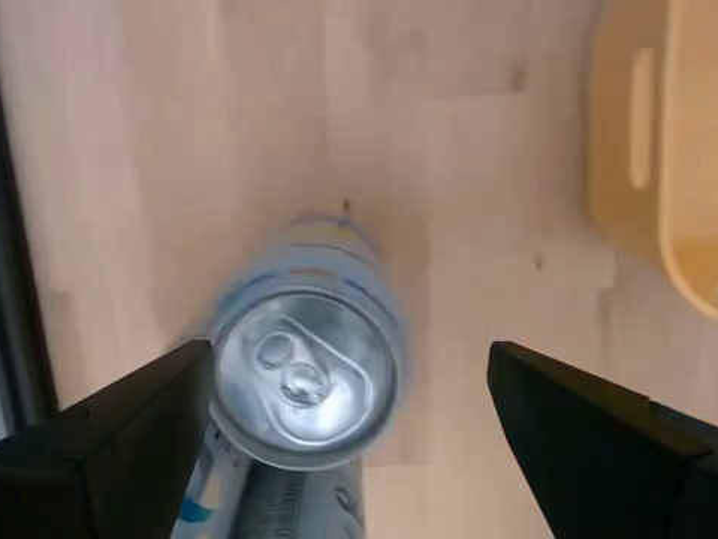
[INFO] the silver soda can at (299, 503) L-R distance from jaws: Left 1.7 cm
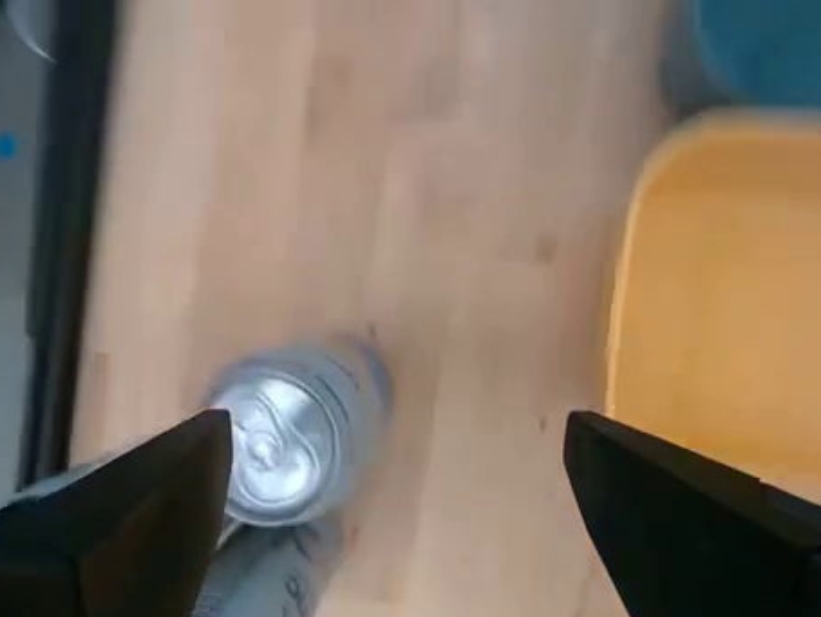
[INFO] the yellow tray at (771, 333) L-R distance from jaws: Right 19.1 cm
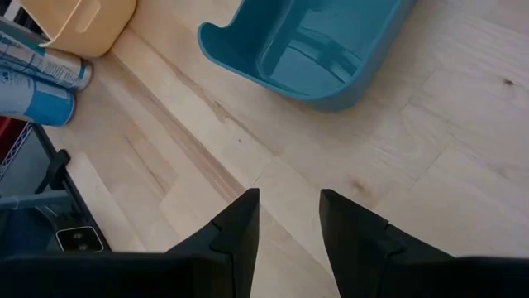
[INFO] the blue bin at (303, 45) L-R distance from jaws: Right 2.7 cm
